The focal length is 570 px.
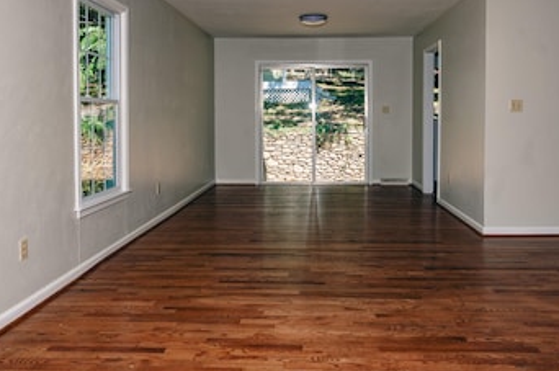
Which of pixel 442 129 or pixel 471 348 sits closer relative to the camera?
pixel 471 348

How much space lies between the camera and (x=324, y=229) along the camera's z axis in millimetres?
5642

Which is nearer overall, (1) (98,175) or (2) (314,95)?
(1) (98,175)

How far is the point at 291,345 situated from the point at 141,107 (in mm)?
3141

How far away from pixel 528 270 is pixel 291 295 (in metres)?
1.80

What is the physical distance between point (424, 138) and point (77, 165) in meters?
5.59

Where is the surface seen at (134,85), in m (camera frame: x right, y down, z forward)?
(-1.26, -0.88, 5.00)

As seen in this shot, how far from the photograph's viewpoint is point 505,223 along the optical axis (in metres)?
5.25

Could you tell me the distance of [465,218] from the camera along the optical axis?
589cm

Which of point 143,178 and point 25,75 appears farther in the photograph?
point 143,178

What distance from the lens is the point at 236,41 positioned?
904 cm

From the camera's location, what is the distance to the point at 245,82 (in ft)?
29.8

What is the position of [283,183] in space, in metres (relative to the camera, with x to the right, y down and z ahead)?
(0.07, -0.04, 9.20)

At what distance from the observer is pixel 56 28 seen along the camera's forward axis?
3.54 meters

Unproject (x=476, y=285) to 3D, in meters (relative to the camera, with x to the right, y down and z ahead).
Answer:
(1.30, 0.65, 3.76)

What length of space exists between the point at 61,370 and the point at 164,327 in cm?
60

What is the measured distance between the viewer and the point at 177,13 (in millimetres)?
6621

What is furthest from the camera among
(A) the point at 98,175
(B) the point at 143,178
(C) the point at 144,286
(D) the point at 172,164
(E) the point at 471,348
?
(D) the point at 172,164

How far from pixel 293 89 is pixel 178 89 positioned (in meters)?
2.80

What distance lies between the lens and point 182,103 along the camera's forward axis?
271 inches

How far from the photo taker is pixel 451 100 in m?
6.31

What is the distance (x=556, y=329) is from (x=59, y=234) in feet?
9.64

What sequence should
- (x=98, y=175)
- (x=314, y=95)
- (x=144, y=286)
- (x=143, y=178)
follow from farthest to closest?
(x=314, y=95) > (x=143, y=178) > (x=98, y=175) > (x=144, y=286)
